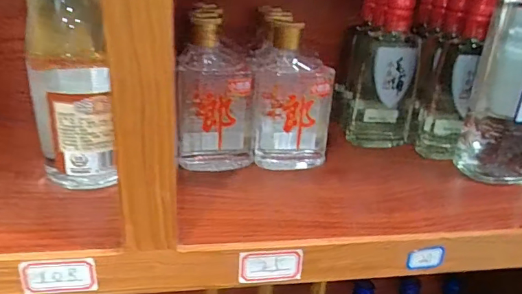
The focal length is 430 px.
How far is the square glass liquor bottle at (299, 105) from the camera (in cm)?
38.0
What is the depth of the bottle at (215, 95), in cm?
36.8
